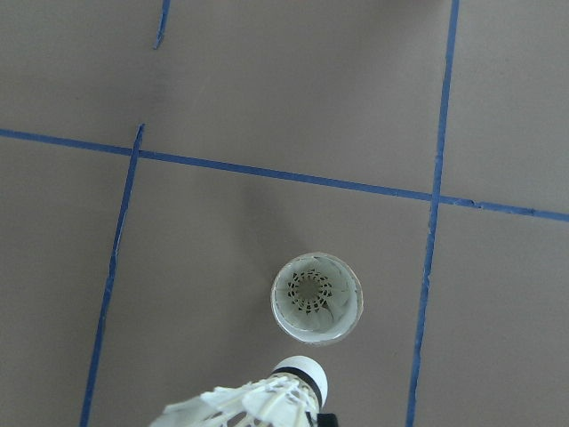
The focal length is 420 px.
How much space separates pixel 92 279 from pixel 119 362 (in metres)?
0.108

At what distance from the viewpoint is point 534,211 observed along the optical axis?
537 mm

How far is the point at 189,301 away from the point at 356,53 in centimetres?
39.1

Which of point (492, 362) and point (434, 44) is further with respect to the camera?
point (434, 44)

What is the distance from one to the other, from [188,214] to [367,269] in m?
0.239

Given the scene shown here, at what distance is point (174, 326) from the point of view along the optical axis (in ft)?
1.714

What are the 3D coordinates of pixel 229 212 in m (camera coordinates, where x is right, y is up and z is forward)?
(-0.069, 0.011, 0.539)

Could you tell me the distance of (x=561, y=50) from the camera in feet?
1.840

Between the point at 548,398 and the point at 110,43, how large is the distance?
723mm

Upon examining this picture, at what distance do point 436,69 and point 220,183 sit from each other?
32.5 cm

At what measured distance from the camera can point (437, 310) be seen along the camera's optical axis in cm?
52.3

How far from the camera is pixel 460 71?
558 mm

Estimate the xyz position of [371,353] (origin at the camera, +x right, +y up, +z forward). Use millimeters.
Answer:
(108, -164, 518)

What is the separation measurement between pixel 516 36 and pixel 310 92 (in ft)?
0.951

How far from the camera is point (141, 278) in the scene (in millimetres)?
530

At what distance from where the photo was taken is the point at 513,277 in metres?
0.527

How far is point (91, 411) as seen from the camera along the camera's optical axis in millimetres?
511

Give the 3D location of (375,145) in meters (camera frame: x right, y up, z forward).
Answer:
(0.120, 0.099, 0.548)

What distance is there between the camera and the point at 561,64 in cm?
55.9
